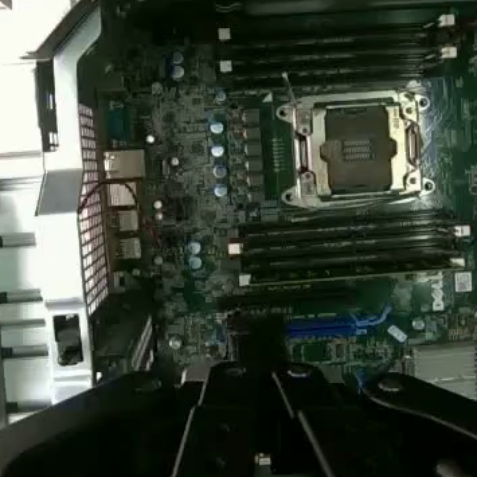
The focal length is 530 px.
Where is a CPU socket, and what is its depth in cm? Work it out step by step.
Location: (356, 140)
Edges: (294, 153), (419, 145)
Size in the image = √((419 - 294)² + (153 - 145)²) = 125 px
True size ≈ 8.3 cm
Depth = focal length × true size / size in the image = 530 × 8.3 / 125 = 35.2 cm
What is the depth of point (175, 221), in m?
0.350
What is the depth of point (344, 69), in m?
0.348
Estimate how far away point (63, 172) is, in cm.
21.5
